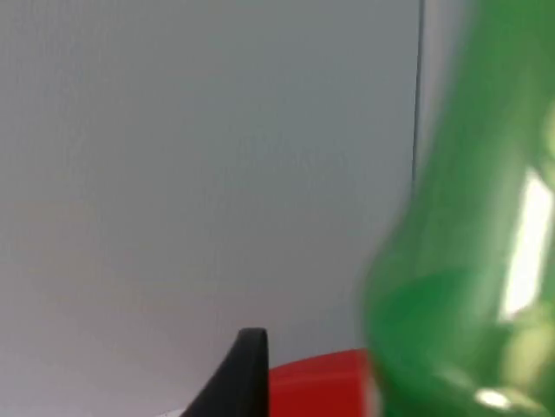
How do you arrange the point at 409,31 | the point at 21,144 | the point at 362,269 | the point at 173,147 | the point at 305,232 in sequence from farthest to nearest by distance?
the point at 362,269, the point at 305,232, the point at 409,31, the point at 173,147, the point at 21,144

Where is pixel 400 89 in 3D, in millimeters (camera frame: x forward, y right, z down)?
(272, 61, -66)

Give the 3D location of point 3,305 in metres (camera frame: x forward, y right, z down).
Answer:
(0.236, -0.122, 0.038)

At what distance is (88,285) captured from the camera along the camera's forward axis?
0.813 feet

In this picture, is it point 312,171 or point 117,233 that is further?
point 312,171

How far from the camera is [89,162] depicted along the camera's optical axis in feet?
0.744

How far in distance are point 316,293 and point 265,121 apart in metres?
0.106

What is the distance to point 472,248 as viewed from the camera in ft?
1.071

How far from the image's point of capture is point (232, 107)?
242mm

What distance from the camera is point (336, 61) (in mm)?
252

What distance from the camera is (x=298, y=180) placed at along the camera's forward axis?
270mm

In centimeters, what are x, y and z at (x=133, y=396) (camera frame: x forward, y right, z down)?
(28.1, -7.8, 9.3)

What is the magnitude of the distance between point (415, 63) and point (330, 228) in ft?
0.310

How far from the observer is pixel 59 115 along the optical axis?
215mm

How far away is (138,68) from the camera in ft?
0.720

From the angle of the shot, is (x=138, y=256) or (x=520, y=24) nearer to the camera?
(x=138, y=256)

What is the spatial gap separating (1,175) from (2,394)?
0.108 m

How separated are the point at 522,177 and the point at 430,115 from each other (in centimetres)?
8.0

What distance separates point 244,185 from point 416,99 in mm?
102

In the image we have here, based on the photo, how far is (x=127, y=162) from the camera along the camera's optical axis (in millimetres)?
233

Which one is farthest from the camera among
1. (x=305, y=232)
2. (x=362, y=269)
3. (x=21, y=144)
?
(x=362, y=269)

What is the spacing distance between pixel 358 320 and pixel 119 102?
0.188 meters
